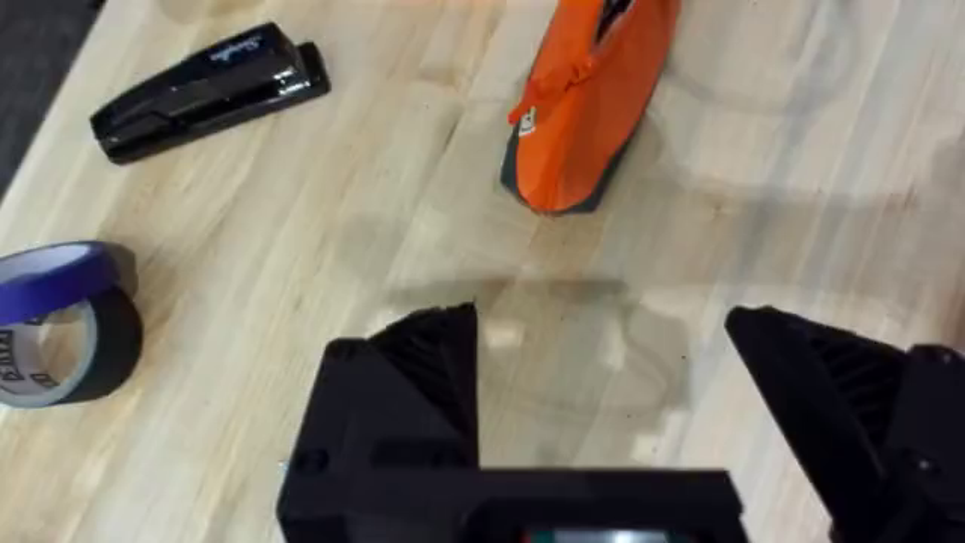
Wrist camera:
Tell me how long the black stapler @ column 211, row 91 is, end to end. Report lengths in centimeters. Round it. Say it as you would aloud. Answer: eighteen centimetres
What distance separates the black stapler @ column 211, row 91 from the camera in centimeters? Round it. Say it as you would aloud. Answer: forty centimetres
